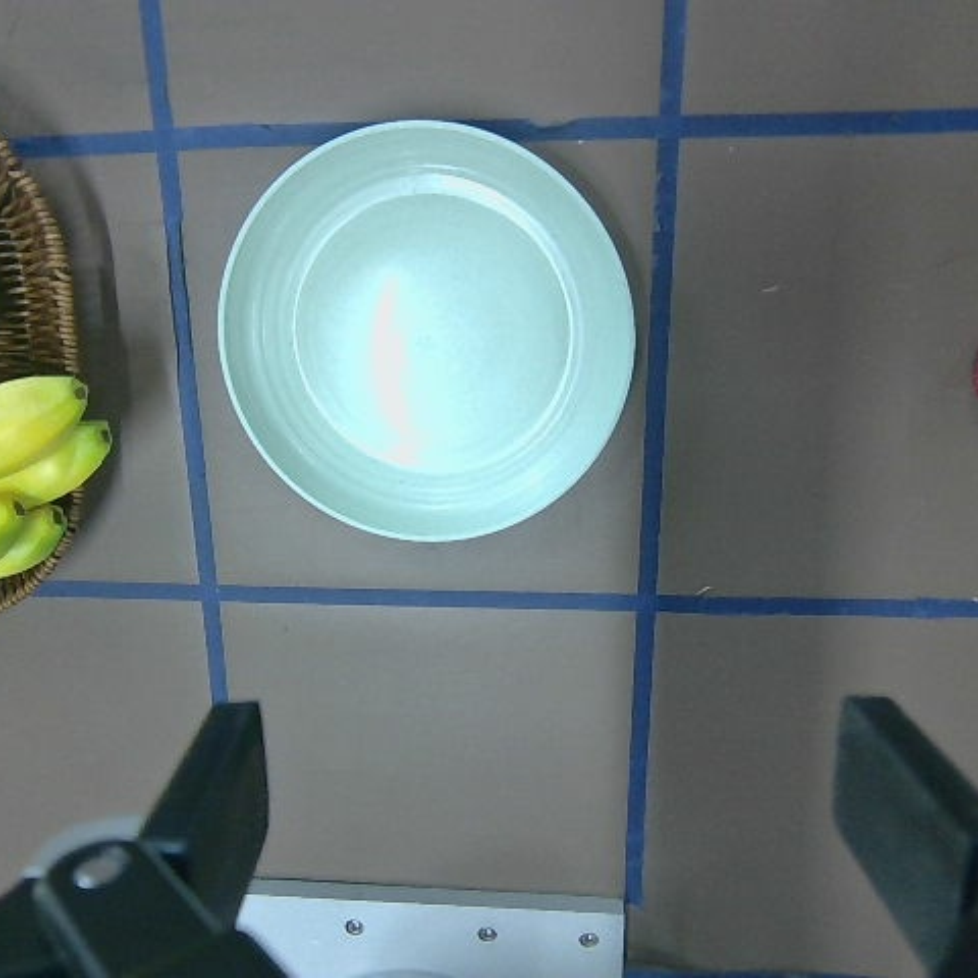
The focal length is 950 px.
How far left/right must the TCP travel to sit in line with the plate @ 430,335? -> Left 4.4 cm.
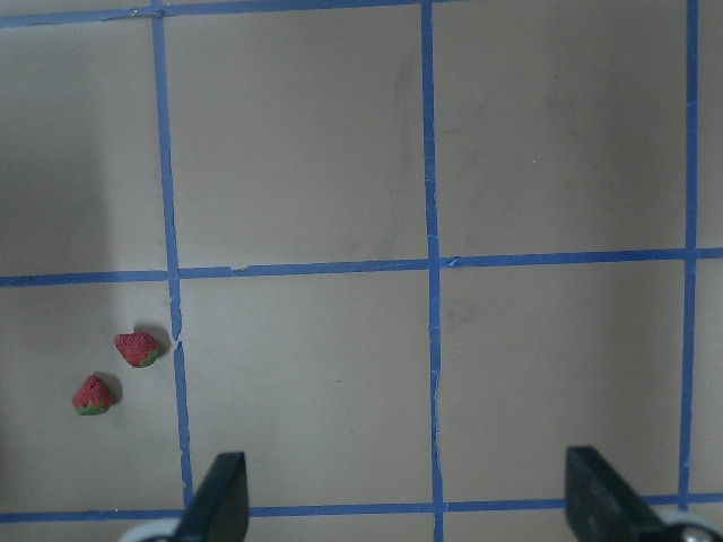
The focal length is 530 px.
How far left/right must the TCP travel to sit in line with the strawberry @ 137,347? -> Left 21.8 cm.
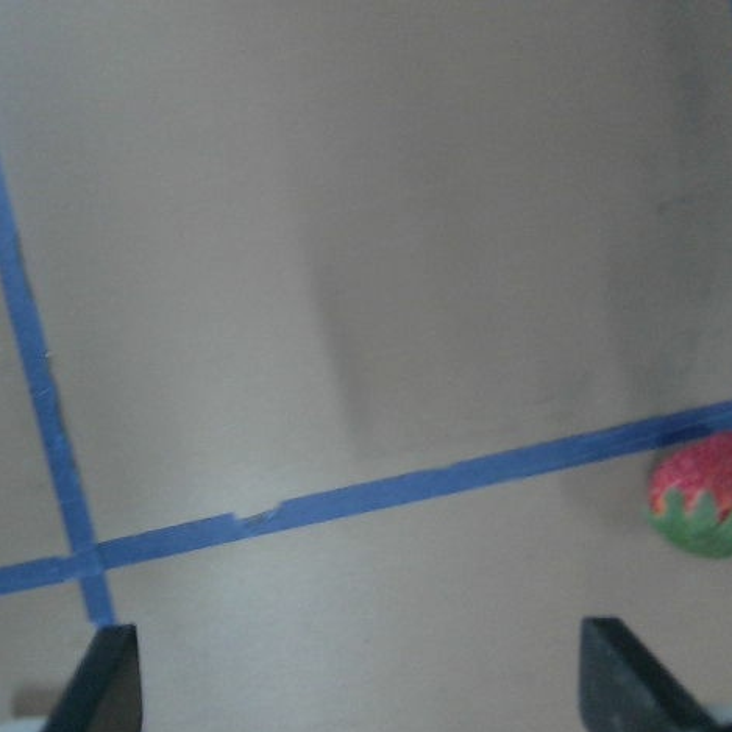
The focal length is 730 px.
How far left/right must the TCP travel to sit in line with the strawberry? -> Right 10.3 cm.
